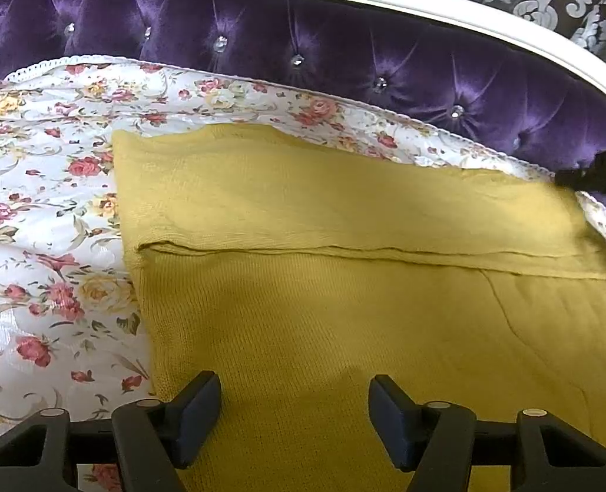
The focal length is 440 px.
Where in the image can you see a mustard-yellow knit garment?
(360, 292)

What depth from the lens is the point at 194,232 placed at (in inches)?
8.02

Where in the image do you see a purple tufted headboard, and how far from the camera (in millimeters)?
(242, 27), 465 millimeters

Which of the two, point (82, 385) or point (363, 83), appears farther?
point (363, 83)

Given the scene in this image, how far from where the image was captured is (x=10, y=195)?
21.9cm

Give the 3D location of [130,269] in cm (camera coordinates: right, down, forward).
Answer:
(-7.6, 1.0, 18.3)

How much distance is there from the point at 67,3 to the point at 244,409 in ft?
1.69

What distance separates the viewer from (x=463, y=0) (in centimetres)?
45.3

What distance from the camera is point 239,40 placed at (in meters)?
0.47

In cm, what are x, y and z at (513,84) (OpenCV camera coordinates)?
(24.9, -19.7, 45.9)

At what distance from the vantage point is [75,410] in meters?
0.12

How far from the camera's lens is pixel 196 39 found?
46.8 centimetres

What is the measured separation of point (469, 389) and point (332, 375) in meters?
0.07

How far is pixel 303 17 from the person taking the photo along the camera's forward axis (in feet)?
1.51

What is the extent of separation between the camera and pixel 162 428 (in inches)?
3.70

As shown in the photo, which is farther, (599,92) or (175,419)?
(599,92)

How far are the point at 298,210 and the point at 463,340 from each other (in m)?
0.11

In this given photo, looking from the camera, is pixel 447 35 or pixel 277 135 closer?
pixel 277 135

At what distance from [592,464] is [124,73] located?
1.521 ft
